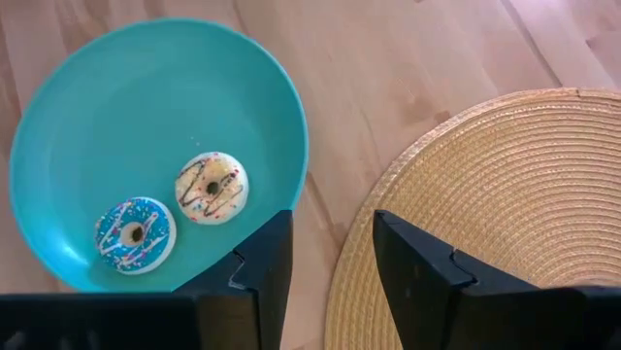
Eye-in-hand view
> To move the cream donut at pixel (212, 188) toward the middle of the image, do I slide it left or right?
right
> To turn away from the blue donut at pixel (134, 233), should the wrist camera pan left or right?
right
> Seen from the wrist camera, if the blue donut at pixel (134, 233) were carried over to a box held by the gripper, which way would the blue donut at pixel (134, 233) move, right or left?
right
